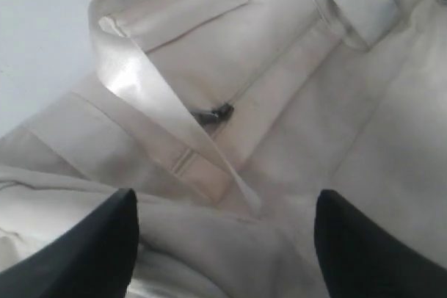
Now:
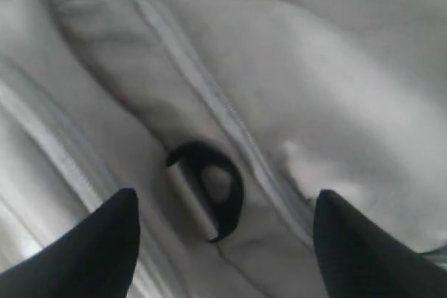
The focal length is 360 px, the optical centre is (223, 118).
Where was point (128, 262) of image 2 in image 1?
on the gripper
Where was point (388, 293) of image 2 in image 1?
on the gripper
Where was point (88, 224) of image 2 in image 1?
on the gripper
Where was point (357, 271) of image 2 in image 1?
on the gripper
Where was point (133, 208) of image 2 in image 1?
on the gripper
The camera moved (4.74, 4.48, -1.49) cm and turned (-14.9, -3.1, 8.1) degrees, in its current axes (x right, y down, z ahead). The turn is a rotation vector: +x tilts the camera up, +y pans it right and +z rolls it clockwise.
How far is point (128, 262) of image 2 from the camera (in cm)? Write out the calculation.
In image 1: it moves with the camera, so can't triangulate
Depth ≈ 10.5 cm
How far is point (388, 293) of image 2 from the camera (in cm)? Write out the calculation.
In image 1: it moves with the camera, so can't triangulate
Depth ≈ 7.0 cm
